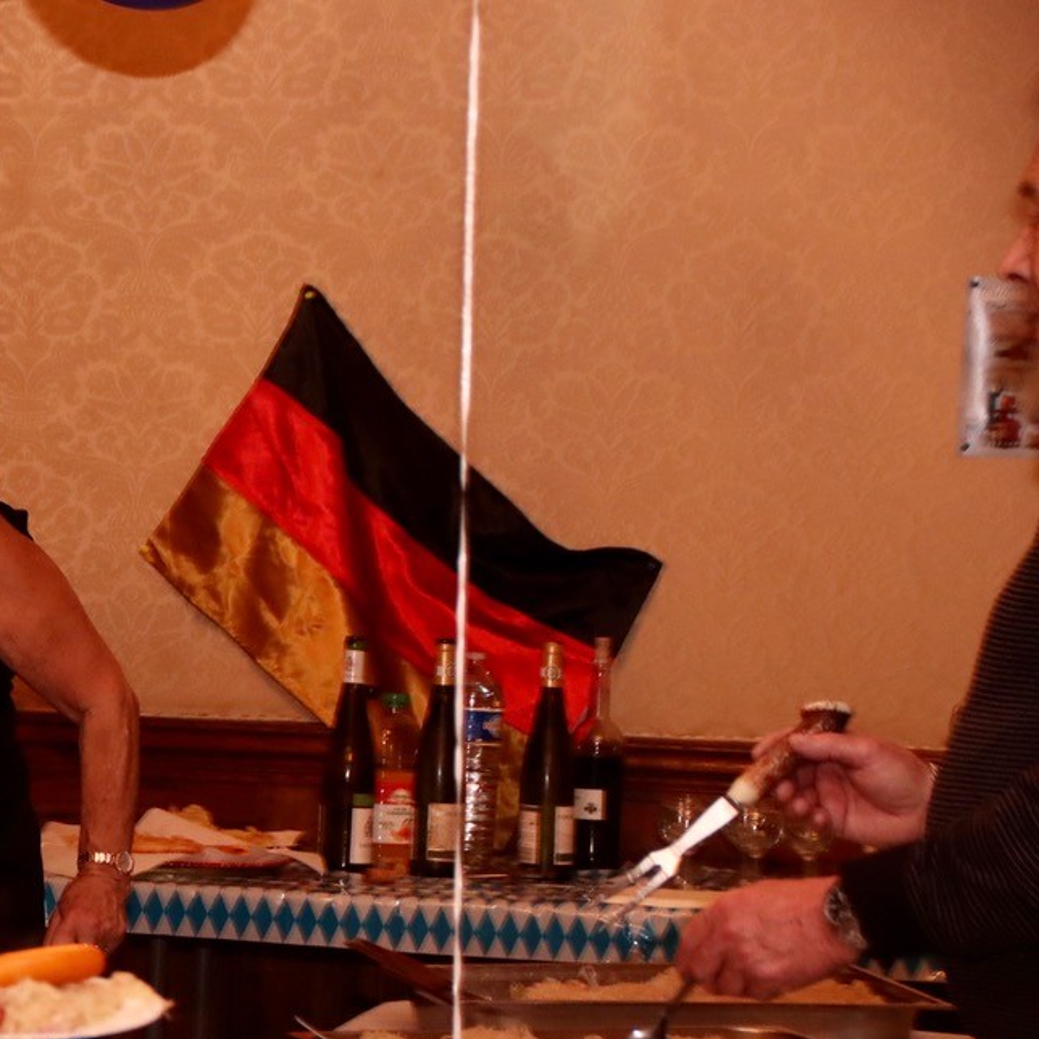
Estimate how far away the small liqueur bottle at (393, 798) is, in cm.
660.0
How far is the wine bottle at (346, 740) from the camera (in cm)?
669.7
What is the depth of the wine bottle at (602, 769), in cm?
681.9
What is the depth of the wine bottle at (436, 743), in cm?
667.9
